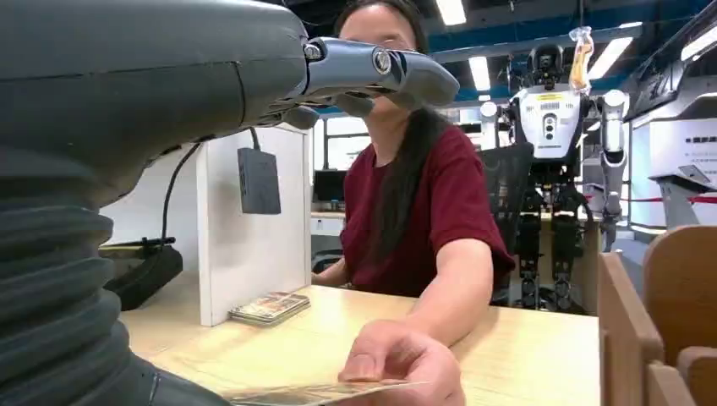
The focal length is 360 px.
The spot at (155, 353) closer than 8 inches to the lens? Yes or no?
=> No
What distance separates the spot at (616, 157) from the camera?
=> 66.8 inches
Is the spot at (612, 107) in excess of 50 inches from the lens? Yes or no?
=> Yes
i need the depth for the spot at (327, 372)
=> 12.3 inches
Measure the straight-line distance from the spot at (155, 353) to the spot at (616, 157).
=> 77.9 inches
